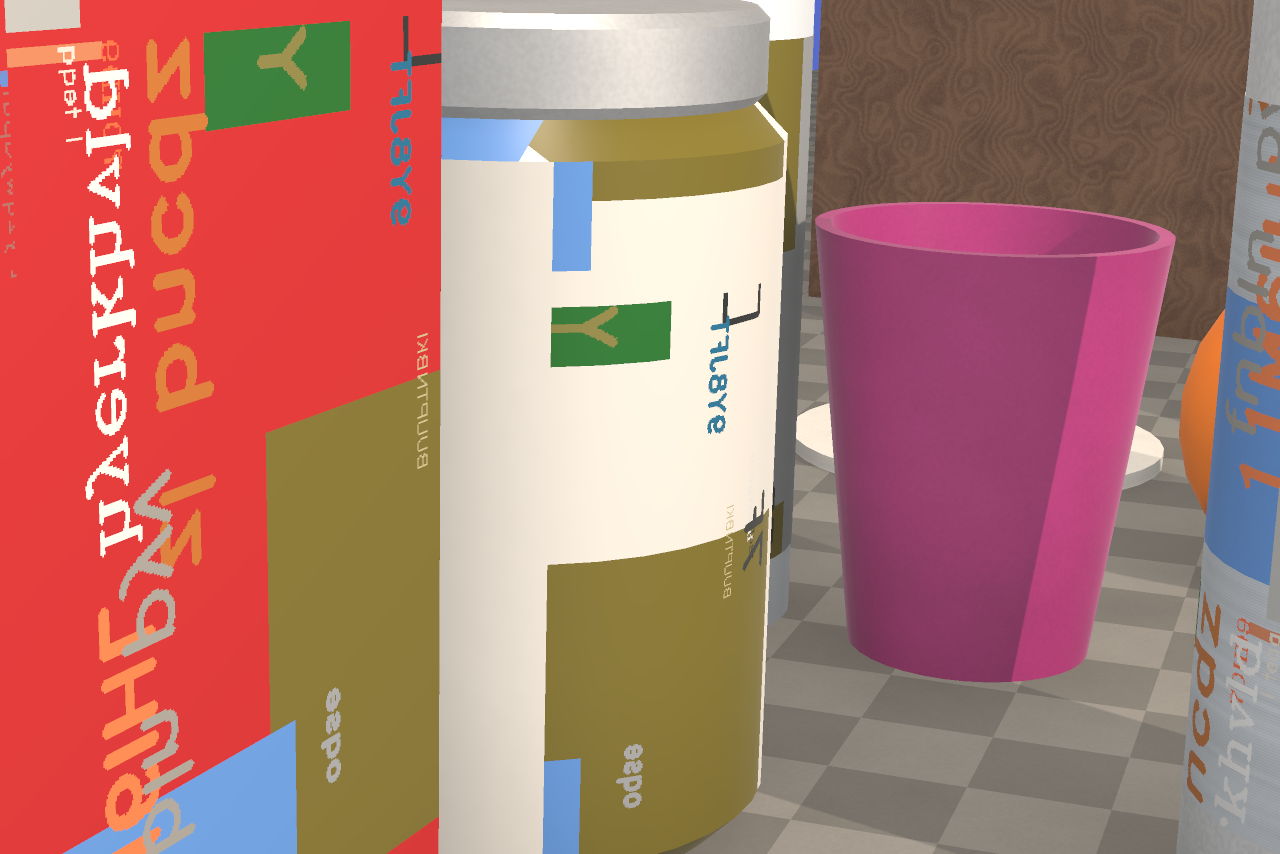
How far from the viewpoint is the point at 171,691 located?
236 mm

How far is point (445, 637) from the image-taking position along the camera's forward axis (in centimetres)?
32.2

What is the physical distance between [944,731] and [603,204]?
146 mm

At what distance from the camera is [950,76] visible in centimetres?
79.2

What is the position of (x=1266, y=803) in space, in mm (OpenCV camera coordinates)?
(92, 56, 324)

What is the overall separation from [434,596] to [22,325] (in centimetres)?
9.1

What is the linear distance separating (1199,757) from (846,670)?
108 millimetres

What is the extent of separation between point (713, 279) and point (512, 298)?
32 mm

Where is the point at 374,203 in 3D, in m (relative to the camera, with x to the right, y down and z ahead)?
(-0.032, -0.027, 0.261)

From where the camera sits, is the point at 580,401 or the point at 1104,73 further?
the point at 1104,73

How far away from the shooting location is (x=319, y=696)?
0.866ft

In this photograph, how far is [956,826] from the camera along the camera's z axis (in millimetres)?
366

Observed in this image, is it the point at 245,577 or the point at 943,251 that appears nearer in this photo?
the point at 245,577

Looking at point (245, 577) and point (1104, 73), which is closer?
point (245, 577)

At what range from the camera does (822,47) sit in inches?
31.94

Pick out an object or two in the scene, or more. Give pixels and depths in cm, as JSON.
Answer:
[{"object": "cup", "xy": [982, 423], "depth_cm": 41.4}]

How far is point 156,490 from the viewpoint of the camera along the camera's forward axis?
23.0 centimetres

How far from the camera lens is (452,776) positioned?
0.33 metres
